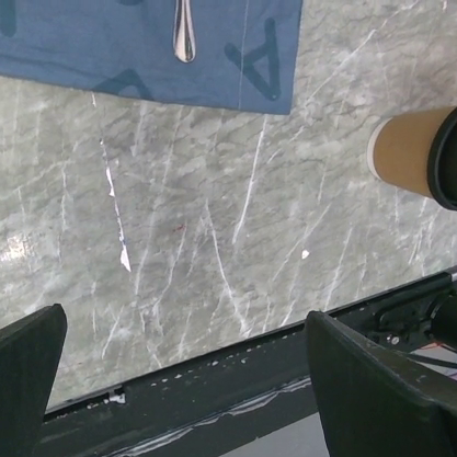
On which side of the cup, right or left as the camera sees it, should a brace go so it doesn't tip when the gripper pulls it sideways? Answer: left
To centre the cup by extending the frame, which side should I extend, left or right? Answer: right
